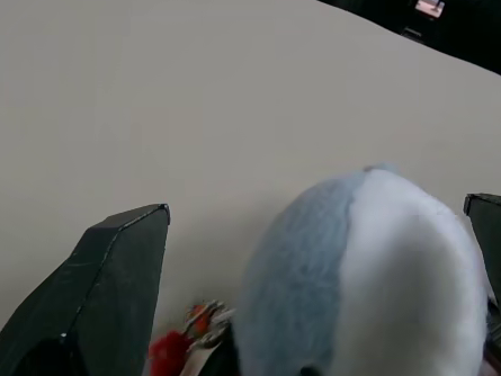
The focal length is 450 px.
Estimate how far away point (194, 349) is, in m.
0.145
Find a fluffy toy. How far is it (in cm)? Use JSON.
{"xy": [363, 302], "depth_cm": 9.2}
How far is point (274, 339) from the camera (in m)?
0.094
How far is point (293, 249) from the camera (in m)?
0.101
